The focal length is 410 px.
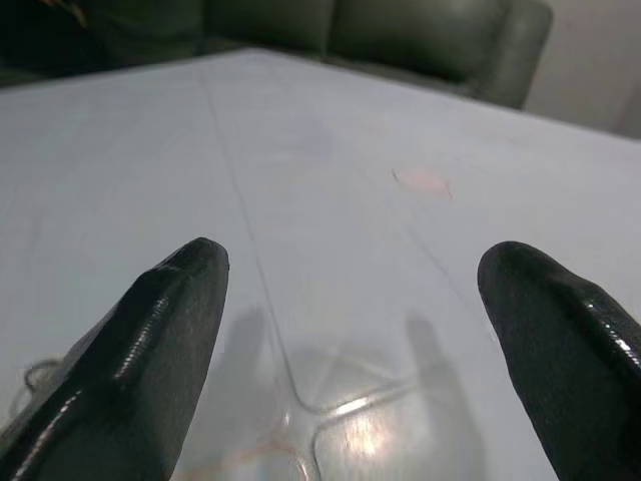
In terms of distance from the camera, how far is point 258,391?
0.508 feet

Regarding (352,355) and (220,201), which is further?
(220,201)

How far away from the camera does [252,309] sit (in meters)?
0.191

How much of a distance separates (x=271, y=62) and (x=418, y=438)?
2.240 feet

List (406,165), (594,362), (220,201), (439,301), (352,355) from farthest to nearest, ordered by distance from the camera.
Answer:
(406,165) → (220,201) → (439,301) → (352,355) → (594,362)

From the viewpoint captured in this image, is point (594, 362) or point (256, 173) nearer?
point (594, 362)

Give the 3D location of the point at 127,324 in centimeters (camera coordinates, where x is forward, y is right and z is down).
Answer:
(6.4, -3.0, 1.4)

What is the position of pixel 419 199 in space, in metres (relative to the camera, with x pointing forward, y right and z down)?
(0.325, 0.080, -0.028)

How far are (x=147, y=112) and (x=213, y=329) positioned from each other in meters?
0.361

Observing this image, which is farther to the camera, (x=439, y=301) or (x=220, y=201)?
(x=220, y=201)

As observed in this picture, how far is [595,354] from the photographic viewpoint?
2.48 inches

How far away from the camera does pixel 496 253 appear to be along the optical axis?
99mm

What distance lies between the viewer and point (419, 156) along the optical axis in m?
0.412

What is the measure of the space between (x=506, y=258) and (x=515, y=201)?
29.0cm

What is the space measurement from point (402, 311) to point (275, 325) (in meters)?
0.066

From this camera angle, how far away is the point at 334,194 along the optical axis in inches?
12.10

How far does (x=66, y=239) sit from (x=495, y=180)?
13.91 inches

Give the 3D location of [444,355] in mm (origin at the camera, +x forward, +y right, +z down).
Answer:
(186, 57, 55)

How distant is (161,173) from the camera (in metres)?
0.291

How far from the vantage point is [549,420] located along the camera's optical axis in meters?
0.075

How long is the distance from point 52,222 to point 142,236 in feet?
0.160

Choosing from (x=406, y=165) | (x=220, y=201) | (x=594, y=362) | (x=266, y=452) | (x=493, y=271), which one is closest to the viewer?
(x=594, y=362)

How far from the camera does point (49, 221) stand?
223mm
